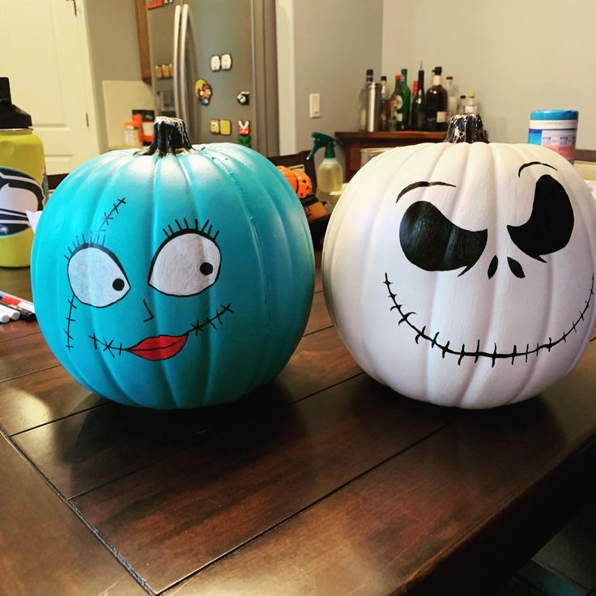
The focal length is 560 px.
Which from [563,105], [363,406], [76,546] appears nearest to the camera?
[76,546]

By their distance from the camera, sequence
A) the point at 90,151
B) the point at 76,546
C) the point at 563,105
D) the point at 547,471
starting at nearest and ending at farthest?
the point at 76,546, the point at 547,471, the point at 563,105, the point at 90,151

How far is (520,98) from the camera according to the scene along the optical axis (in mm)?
2941

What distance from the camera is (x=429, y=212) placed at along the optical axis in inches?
20.4

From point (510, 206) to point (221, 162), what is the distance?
0.92 feet

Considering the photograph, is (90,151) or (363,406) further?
(90,151)

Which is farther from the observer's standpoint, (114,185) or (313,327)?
(313,327)

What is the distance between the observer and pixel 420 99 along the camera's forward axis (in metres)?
3.14

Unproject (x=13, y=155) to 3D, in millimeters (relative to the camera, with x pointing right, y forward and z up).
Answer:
(-553, 1093, 278)

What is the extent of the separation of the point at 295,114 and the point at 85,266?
2783 mm

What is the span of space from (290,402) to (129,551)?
25 cm

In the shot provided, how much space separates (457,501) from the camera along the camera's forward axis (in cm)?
46

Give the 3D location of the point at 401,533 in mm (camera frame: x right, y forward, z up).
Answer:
(78, 424, -177)

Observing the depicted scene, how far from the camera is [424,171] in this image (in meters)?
0.54

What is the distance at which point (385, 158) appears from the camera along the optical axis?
0.59 metres

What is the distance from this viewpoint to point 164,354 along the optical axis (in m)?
0.53

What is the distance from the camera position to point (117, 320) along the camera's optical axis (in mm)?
513

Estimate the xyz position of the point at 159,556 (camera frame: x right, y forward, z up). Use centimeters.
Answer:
(-10, 40, -19)

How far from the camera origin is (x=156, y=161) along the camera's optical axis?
0.55m

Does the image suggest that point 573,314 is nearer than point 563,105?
Yes

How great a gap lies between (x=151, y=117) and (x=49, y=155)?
0.78 m

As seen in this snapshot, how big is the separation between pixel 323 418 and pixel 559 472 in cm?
23

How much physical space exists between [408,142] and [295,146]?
0.63 metres
